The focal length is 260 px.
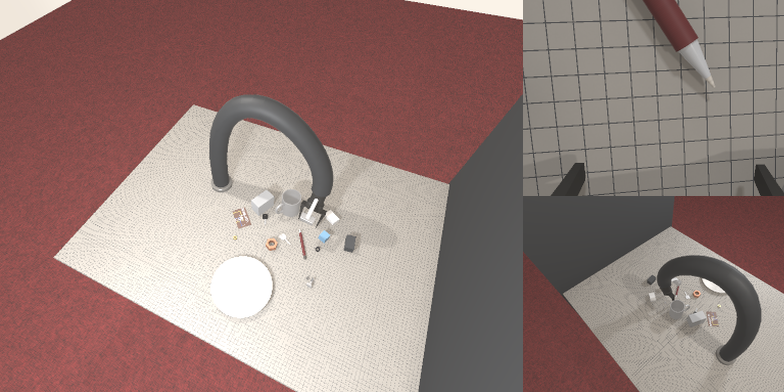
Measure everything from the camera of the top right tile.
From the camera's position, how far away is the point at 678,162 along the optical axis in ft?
0.385

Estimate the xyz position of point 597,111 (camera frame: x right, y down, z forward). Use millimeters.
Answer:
(-23, 5, 113)

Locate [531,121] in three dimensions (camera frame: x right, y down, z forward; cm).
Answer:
(-5.0, 1.0, 11.4)

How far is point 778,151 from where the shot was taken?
116 millimetres

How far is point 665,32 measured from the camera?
0.099 meters

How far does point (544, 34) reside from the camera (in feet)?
0.352

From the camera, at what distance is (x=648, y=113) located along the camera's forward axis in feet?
0.371

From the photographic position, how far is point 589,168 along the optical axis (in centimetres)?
11.8

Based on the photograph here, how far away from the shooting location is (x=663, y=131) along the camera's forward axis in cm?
11.5

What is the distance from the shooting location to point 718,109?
0.370 ft

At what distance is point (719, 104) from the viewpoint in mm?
112

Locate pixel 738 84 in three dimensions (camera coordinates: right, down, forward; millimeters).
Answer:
(38, -6, 111)
